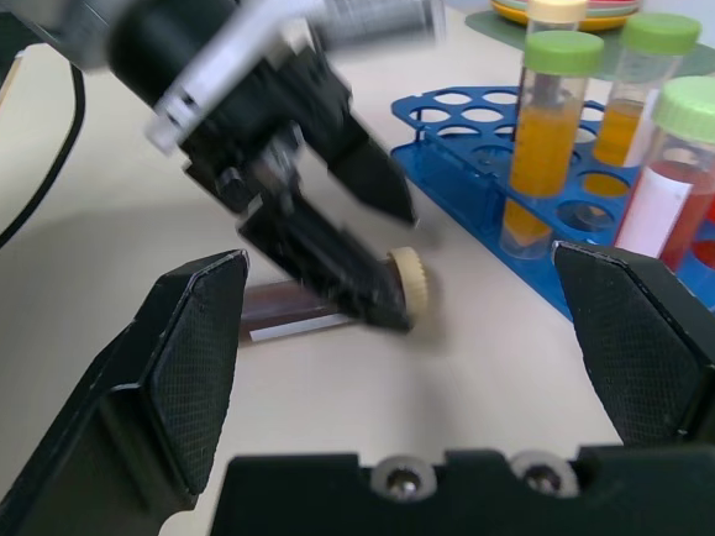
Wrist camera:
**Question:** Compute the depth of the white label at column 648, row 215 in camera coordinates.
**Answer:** About 185 mm from the camera.

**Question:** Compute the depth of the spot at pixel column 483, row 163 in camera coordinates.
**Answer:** About 271 mm from the camera.

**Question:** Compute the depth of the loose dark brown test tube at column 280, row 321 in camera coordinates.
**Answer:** About 212 mm from the camera.

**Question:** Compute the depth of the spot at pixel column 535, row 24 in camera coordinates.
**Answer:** About 279 mm from the camera.

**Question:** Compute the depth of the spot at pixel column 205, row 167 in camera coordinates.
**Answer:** About 178 mm from the camera.

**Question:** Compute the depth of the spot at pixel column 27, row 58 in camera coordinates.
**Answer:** About 547 mm from the camera.

